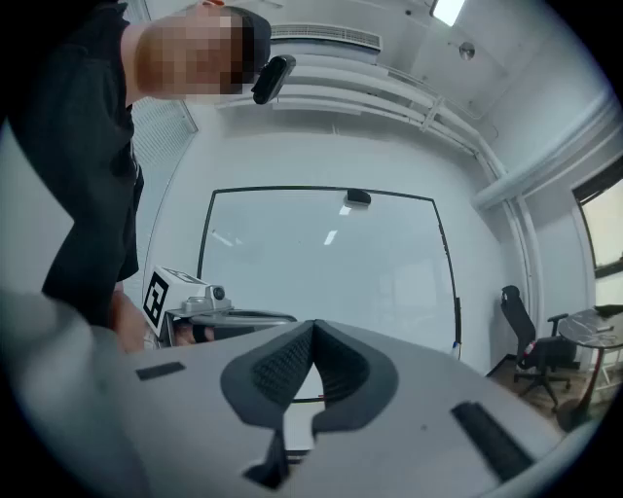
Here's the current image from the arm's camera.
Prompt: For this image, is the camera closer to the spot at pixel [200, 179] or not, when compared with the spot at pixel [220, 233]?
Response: No.

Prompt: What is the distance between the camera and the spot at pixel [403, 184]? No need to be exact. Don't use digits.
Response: One thousand one hundred fifty-three millimetres.

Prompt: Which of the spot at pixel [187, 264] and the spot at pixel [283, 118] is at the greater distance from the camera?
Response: The spot at pixel [283, 118].

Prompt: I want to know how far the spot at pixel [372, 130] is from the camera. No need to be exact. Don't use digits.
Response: One thousand three hundred fifty-nine millimetres.

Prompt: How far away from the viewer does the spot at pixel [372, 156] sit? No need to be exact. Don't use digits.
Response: One thousand two hundred thirteen millimetres.

